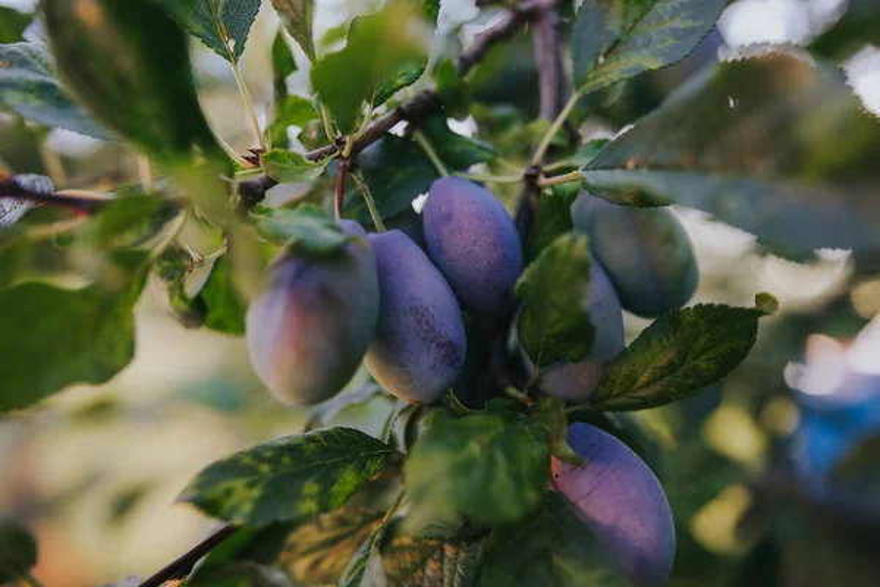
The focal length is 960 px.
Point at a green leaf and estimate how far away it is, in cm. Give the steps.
Pixel: (288, 477)
Edge pixels: (181, 499), (393, 451)
Apparent size = √((393 − 181)² + (499 − 451)²) = 217 px
Real size ≈ 5.7 cm
Depth = focal length × real size ÷ apparent size = 960 × 5.7 ÷ 217 = 25.2 cm
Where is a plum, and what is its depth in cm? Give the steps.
Pixel: (314, 320)
Edge pixels: (279, 398), (358, 225)
Apparent size = √((358 − 279)² + (398 − 225)²) = 190 px
Real size ≈ 4.6 cm
Depth = focal length × real size ÷ apparent size = 960 × 4.6 ÷ 190 = 23.2 cm
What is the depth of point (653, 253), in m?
0.30
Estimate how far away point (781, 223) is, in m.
0.20
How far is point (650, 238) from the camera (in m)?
0.31
